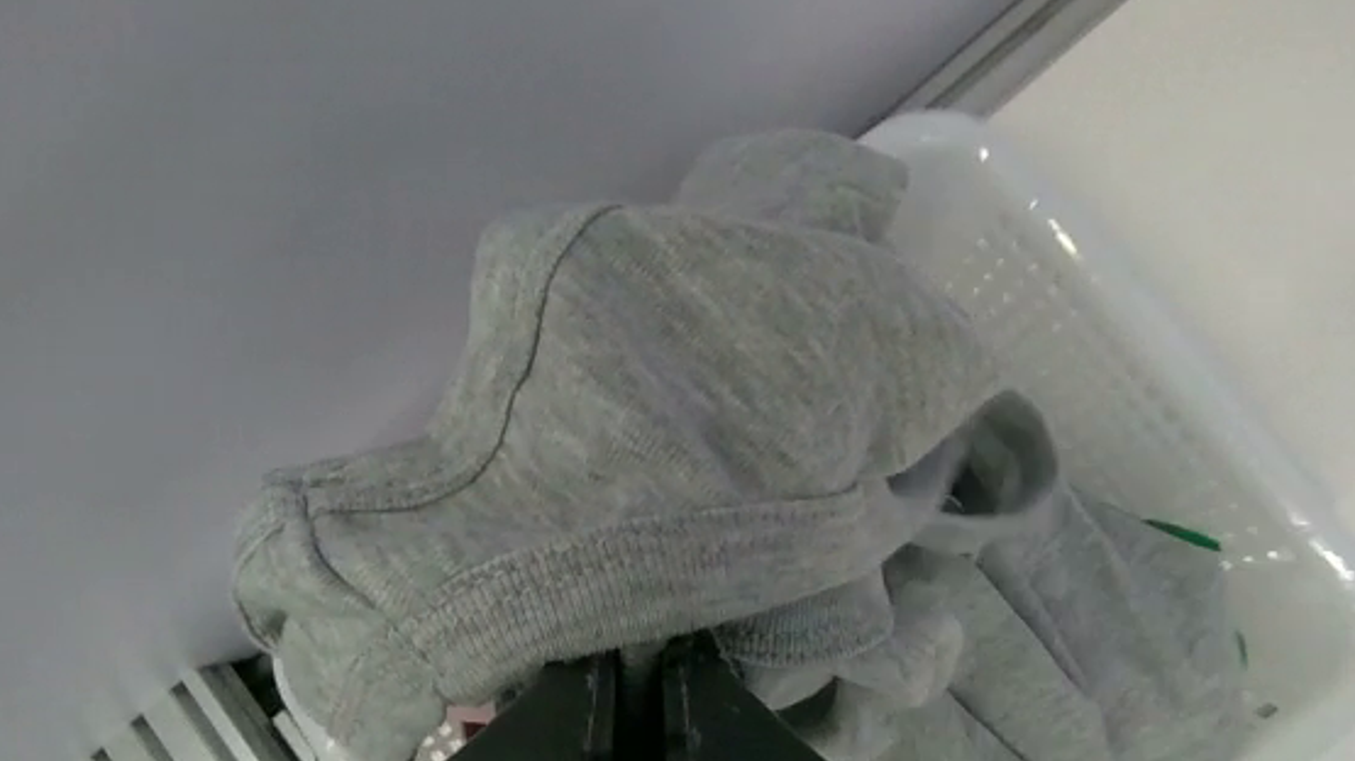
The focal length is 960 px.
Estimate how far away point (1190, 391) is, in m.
0.337
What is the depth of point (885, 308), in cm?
13.7
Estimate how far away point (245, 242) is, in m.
0.243
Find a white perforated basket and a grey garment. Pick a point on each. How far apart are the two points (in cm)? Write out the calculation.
White perforated basket: at (1153, 430), depth ≈ 35.3 cm
Grey garment: at (692, 396), depth ≈ 12.0 cm
Difference in the image plane ≈ 17.9 cm
Depth difference = 35.3 - 12.0 = 23.3 cm
Total distance = √(difference in the image plane² + depth difference²) = √(17.9² + 23.3²) = 29.4 cm
